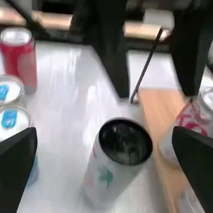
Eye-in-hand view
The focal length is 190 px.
How far does the TCP still need to travel forward to reach the level of the can located at (118, 155) (centimetres)?
5.2
Calculate the tool-frame translation, excluding approach, that aligns the gripper with the can located at (118, 155). [centimetres] Count left and up as positive.
(-1.9, -4.7)
